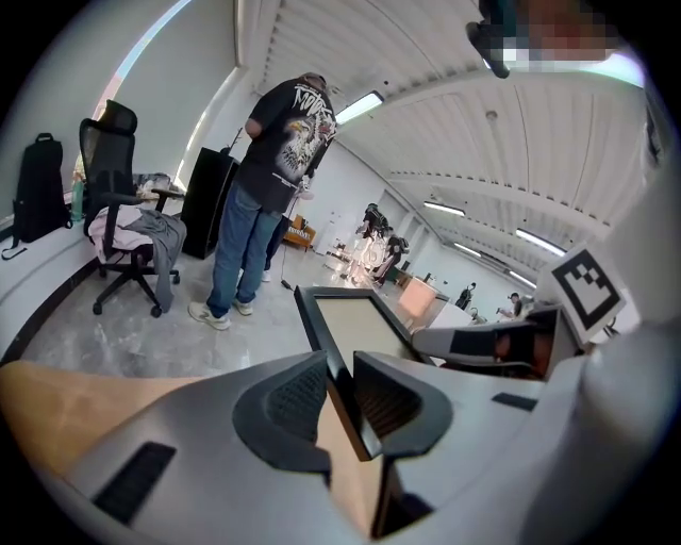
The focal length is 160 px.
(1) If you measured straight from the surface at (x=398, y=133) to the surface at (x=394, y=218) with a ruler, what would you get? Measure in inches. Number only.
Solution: 112.9
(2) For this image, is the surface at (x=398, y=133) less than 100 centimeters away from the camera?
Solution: No.
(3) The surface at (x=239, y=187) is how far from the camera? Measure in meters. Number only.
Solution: 0.644
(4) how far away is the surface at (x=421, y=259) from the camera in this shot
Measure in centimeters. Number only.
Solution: 579.4
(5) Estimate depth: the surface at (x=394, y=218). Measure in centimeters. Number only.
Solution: 495.3
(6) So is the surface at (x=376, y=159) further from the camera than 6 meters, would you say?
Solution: No.
